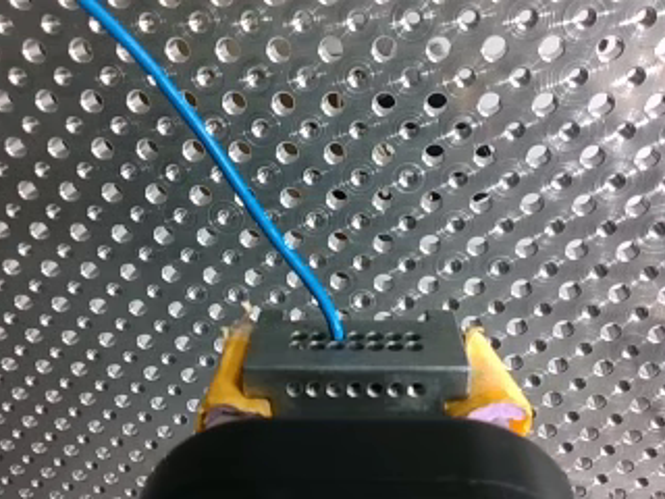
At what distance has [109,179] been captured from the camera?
278mm

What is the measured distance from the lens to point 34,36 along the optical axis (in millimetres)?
254

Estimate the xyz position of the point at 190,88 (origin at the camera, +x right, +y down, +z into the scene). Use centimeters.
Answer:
(-5.7, -6.4, 25.3)

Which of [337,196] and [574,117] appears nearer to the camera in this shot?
[574,117]

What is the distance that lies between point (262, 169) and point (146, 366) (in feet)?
0.428

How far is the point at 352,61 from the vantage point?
0.239 metres

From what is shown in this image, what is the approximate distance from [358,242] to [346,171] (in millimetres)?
33

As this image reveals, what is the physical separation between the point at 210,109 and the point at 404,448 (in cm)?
20.3

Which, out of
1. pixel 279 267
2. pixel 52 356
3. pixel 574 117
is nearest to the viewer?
pixel 574 117

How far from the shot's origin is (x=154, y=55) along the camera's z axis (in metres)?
0.250

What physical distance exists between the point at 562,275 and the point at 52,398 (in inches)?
10.84

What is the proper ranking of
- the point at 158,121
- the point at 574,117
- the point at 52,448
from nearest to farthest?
the point at 574,117, the point at 158,121, the point at 52,448

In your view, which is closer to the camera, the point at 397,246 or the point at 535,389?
the point at 397,246

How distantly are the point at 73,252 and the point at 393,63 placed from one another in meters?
0.173

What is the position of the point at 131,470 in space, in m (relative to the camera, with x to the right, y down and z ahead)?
(-0.116, 0.128, 0.363)

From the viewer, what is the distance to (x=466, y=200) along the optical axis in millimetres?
258

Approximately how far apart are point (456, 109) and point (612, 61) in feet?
0.186

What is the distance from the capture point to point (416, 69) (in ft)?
0.778

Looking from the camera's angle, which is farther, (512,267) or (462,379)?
(512,267)

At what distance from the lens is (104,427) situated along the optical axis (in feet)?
1.150

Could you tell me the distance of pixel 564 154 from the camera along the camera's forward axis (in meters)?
0.243

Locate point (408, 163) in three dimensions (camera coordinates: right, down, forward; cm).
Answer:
(3.1, -3.5, 25.4)

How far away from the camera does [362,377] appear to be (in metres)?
0.112
